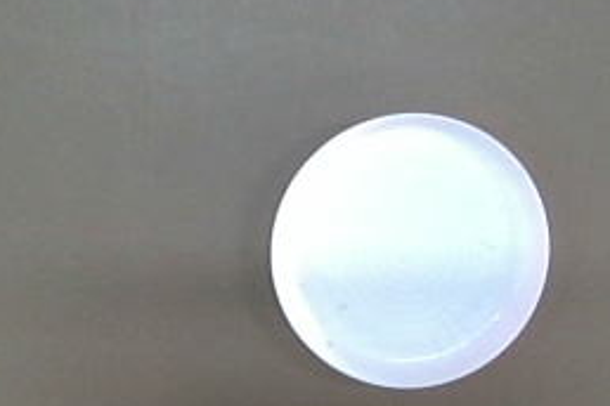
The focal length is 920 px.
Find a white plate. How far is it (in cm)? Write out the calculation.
Location: (410, 241)
Edge pixels: (312, 349), (509, 152)
Apparent size = sqrt((509 - 312)**2 + (349 - 152)**2) = 279 px
Physical size ~ 18.5 cm
Distance = focal length * physical size / apparent size = 920 * 18.5 / 279 = 61.0 cm
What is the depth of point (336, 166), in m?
0.605
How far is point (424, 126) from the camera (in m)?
0.597
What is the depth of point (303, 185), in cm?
60.3
